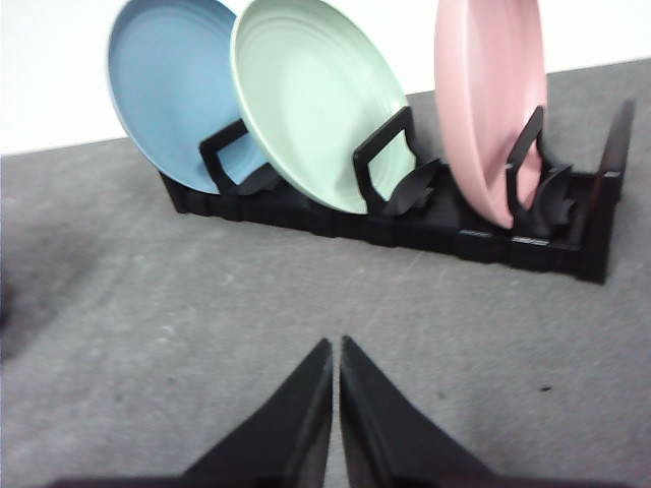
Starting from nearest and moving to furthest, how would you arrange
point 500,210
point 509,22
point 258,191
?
1. point 500,210
2. point 509,22
3. point 258,191

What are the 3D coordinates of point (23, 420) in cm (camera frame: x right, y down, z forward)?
(-19.2, 11.0, 28.4)

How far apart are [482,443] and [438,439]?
167mm

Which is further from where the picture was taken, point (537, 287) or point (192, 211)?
point (192, 211)

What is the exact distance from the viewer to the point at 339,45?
43.3 cm

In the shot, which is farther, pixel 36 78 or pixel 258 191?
pixel 36 78

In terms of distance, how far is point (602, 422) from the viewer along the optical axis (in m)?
0.219

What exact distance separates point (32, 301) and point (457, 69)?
0.388 meters

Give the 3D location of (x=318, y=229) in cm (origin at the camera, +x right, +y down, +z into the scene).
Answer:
(-1.4, -1.2, 40.1)

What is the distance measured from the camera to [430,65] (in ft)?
2.188

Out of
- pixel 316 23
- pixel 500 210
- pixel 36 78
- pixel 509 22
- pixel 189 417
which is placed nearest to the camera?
pixel 189 417

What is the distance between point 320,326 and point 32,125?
73.1cm

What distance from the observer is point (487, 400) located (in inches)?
9.47

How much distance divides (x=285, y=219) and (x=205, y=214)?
101mm

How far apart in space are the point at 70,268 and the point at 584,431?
0.431m

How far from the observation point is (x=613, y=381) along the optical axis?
0.774ft

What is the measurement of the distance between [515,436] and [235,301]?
21.1 centimetres

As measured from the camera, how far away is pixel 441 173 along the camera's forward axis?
43.9 centimetres

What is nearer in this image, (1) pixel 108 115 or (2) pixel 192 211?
(2) pixel 192 211

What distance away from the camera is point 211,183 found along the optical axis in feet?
1.487

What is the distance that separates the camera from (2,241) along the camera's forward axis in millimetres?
516

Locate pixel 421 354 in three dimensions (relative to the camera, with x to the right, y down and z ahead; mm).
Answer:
(52, 66, 274)

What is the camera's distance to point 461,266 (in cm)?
33.4
